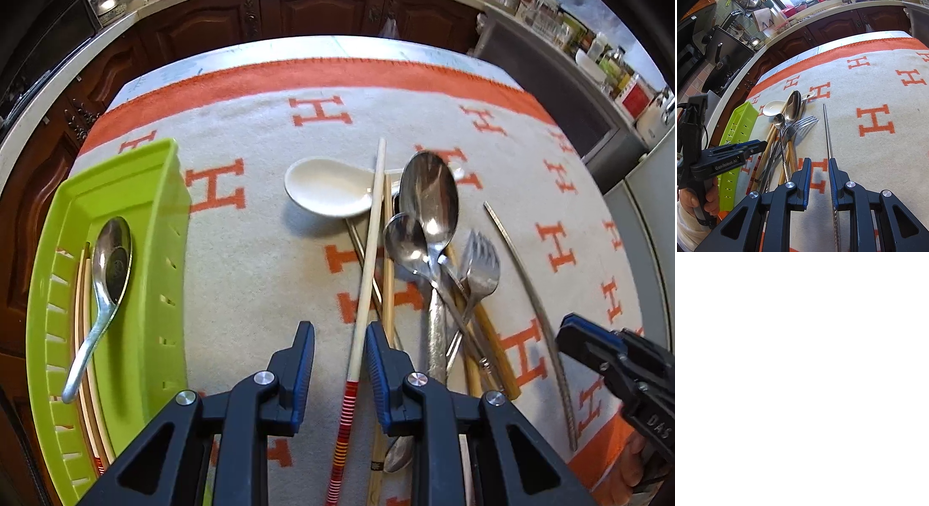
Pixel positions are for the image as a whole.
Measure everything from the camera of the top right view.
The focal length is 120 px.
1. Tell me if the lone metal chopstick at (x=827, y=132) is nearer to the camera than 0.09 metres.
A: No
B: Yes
A
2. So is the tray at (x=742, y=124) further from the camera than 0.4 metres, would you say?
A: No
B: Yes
A
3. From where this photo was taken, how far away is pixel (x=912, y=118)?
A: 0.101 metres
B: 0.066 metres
A
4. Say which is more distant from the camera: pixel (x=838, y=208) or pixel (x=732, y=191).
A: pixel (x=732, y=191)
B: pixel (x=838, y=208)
A
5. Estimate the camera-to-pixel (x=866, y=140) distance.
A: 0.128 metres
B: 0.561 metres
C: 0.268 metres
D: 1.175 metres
A
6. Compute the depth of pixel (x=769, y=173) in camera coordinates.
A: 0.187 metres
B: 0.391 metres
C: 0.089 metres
A
